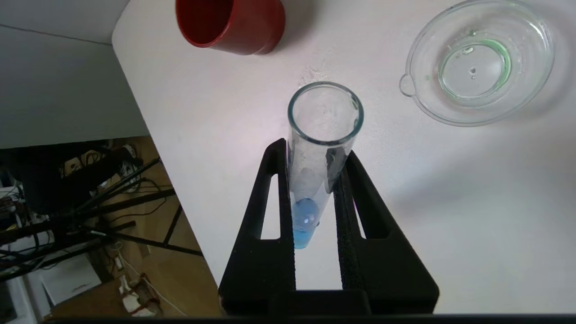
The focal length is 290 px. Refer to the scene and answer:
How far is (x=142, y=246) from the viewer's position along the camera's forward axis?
2124mm

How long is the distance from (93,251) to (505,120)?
9.356 ft

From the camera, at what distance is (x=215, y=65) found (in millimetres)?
395

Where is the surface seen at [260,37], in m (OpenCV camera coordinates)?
(-0.025, -0.127, 0.299)

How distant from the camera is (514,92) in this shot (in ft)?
0.744

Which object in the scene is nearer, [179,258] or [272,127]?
[272,127]

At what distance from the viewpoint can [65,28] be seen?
46.4cm

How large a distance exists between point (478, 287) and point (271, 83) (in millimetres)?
295

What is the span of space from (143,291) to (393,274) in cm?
250.3

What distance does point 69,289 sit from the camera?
6.775ft

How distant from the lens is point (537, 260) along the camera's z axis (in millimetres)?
232

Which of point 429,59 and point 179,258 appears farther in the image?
point 179,258

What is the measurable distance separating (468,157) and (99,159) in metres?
2.088

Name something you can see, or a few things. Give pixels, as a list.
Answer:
- beaker (476, 63)
- blue-pigment test tube (321, 148)

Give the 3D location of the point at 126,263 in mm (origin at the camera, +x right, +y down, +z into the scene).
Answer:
(-1264, 828, 2291)

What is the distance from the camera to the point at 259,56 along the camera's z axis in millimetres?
355

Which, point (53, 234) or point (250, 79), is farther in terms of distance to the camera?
point (53, 234)

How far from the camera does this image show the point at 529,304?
9.40 inches
